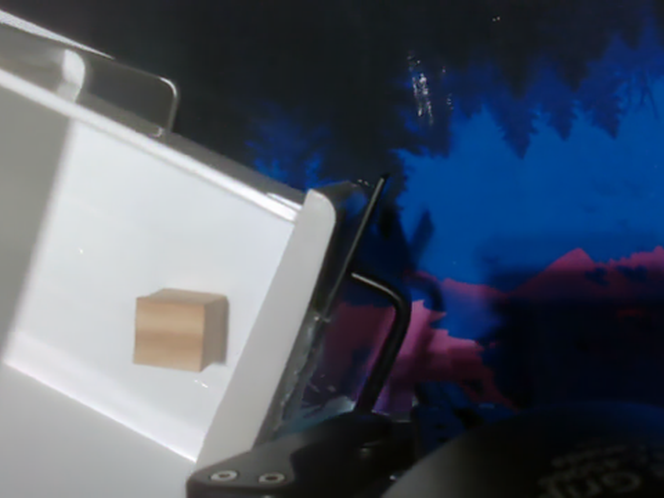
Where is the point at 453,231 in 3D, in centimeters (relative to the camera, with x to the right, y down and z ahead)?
(7.1, -1.0, 36.7)

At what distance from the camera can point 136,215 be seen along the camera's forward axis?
0.956 feet

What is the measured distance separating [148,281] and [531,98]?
22.8cm

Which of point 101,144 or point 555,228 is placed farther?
point 555,228

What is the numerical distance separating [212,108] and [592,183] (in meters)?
0.228

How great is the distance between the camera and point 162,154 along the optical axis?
0.662 feet

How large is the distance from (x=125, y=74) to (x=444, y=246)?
0.206m

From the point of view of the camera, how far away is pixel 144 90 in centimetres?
37.3

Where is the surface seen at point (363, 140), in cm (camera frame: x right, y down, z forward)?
(1.8, -6.4, 37.1)

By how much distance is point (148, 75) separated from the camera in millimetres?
382

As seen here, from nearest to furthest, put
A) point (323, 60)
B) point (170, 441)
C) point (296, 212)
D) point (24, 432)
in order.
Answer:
point (296, 212), point (24, 432), point (170, 441), point (323, 60)

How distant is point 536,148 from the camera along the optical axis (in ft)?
1.156

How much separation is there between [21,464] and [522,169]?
0.946 feet

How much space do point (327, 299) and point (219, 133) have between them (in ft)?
0.697

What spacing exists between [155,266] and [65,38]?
199 millimetres

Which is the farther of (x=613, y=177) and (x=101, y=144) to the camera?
(x=613, y=177)

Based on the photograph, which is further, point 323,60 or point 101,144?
point 323,60

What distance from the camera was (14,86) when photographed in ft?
0.688

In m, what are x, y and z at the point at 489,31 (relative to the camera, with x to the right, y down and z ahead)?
(0.087, -0.121, 0.350)

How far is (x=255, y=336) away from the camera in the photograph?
200mm

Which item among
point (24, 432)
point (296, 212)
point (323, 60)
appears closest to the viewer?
point (296, 212)

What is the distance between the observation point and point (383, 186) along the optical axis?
36.8cm

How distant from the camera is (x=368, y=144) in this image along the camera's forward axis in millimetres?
371
